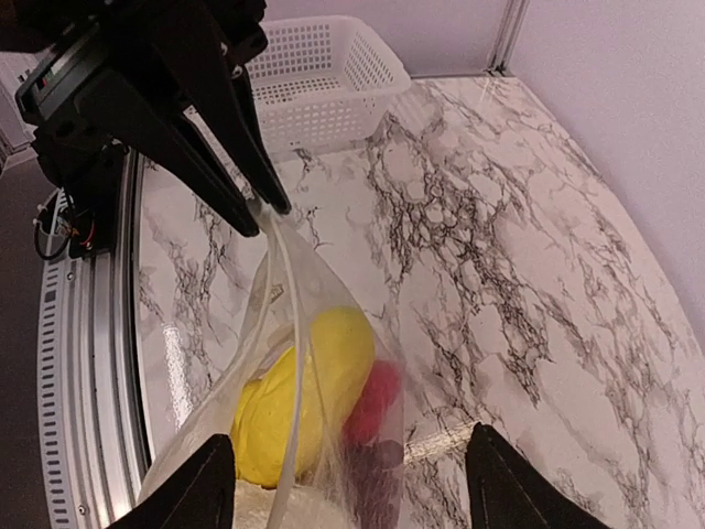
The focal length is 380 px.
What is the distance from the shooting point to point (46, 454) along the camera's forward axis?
0.282 m

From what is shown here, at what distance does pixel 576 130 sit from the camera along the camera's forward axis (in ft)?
1.864

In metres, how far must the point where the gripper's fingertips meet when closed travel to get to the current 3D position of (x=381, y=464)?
0.258

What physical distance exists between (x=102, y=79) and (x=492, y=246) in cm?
43.3

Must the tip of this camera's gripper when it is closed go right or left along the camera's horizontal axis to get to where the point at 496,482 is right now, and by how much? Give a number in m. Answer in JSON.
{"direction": "right", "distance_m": 0.033}

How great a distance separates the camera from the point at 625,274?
16.85 inches

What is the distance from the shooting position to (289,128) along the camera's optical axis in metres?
0.444

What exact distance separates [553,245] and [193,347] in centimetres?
45.0

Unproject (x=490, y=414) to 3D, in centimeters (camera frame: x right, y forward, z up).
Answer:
(14.7, 33.8, -15.2)

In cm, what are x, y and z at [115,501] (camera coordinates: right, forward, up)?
(-22.2, 27.1, -23.3)

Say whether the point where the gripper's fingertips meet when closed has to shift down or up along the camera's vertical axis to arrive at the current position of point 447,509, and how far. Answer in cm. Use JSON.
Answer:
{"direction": "down", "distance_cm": 17.7}

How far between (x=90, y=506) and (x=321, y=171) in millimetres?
479

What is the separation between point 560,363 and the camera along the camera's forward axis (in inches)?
14.40

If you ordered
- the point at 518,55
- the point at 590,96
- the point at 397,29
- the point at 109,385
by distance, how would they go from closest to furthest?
the point at 109,385 < the point at 590,96 < the point at 397,29 < the point at 518,55

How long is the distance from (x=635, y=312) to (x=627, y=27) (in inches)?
17.04

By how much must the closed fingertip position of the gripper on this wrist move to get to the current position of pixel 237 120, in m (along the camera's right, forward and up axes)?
(-0.035, 0.019, 0.097)

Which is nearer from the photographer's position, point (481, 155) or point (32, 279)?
point (32, 279)

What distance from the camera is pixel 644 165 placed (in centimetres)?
44.9

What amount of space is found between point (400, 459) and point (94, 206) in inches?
18.63

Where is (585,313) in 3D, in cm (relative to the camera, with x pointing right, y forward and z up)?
(29.6, 39.7, -6.3)

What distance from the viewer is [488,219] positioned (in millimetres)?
461

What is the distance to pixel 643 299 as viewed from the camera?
41.0 centimetres

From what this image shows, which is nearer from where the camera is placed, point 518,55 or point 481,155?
point 481,155

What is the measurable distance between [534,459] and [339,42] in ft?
2.140

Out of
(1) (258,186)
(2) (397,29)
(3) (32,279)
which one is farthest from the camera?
(2) (397,29)

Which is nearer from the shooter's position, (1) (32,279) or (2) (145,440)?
(2) (145,440)

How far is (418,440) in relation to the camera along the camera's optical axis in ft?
1.068
